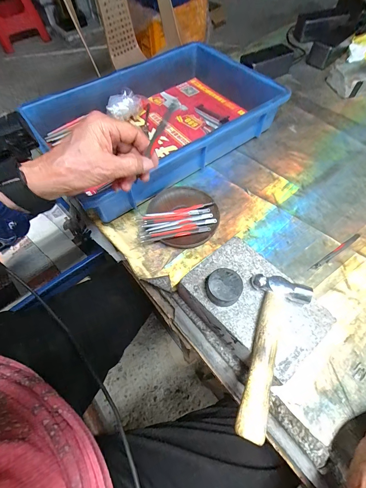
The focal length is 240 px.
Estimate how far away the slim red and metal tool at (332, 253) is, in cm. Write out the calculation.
Edge pixels: (312, 269), (359, 234)
Physical span across the view ≈ 8.8 cm
Apparent span = √((359 − 312)² + (269 − 234)²) = 59 px
Depth = focal length × physical span ÷ apparent span = 240 × 8.8 ÷ 59 = 35.8 cm
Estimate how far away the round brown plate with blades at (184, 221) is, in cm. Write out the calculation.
Edge pixels: (143, 217), (219, 217)
Physical span across the view ≈ 12.3 cm
Apparent span = 219 − 143 = 76 px
Depth = focal length × physical span ÷ apparent span = 240 × 12.3 ÷ 76 = 38.8 cm
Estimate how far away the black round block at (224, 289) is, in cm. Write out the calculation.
Edge pixels: (223, 268), (223, 307)
Physical span across the view ≈ 4.3 cm
Apparent span = 307 − 268 = 39 px
Depth = focal length × physical span ÷ apparent span = 240 × 4.3 ÷ 39 = 26.5 cm
